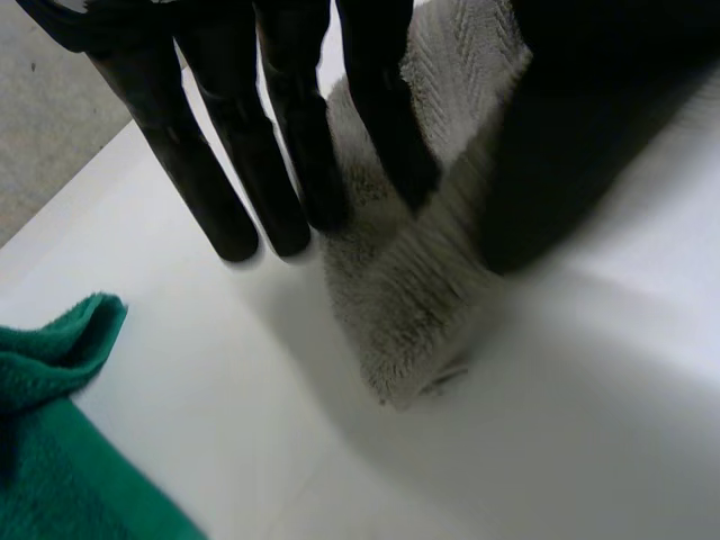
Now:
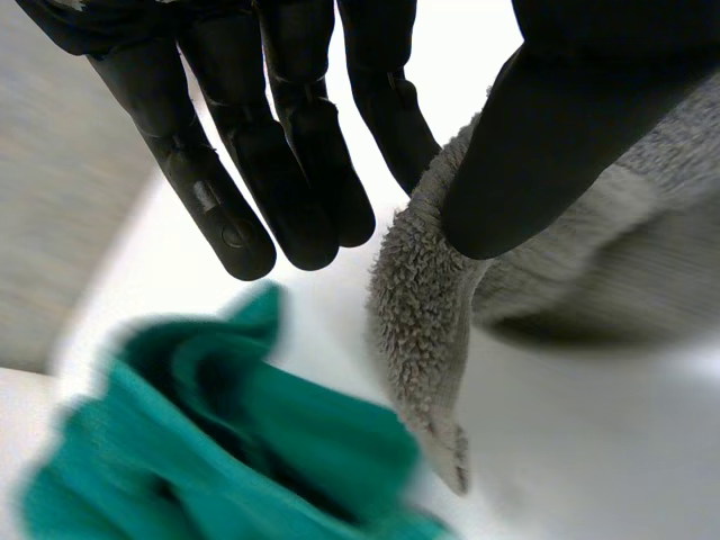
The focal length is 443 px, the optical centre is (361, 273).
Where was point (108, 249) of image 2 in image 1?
[2, 236]
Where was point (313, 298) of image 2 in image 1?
[149, 323]
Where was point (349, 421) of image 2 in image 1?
[111, 501]
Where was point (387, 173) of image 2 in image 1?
hidden
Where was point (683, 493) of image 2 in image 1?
out of view
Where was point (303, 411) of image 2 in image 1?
[70, 473]
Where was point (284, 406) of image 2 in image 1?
[54, 461]
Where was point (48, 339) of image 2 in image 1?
out of view
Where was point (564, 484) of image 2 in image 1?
out of view
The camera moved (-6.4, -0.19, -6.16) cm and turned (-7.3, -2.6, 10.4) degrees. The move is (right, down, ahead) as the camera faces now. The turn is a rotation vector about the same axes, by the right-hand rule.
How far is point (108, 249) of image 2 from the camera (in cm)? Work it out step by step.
Match in image 1: (2, 236)
Lens distortion: small
With the camera's turn undone = (2, 236) rotated by (7.3, 2.6, -10.4) degrees = (25, 243)
Shift in x = 25 - 108 = -83 px
Pixels from centre = 25 - 361 = -336 px
Depth = (focal length * move right - pixels from centre * move ahead) / shift = (443 * (-6.4) - (-336) * (-6.16)) / (-83) = (-2835.2 - 2069.76) / (-83) = -4904.96 / (-83) = 59.1 cm
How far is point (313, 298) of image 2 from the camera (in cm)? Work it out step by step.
Match in image 1: (149, 323)
Lens distortion: small
With the camera's turn undone = (149, 323) rotated by (7.3, 2.6, -10.4) degrees = (182, 301)
Shift in x = 182 - 313 = -131 px
Pixels from centre = 182 - 361 = -179 px
Depth = (focal length * move right - pixels from centre * move ahead) / shift = (443 * (-6.4) - (-179) * (-6.16)) / (-131) = (-2835.2 - 1102.64) / (-131) = -3937.84 / (-131) = 30.1 cm
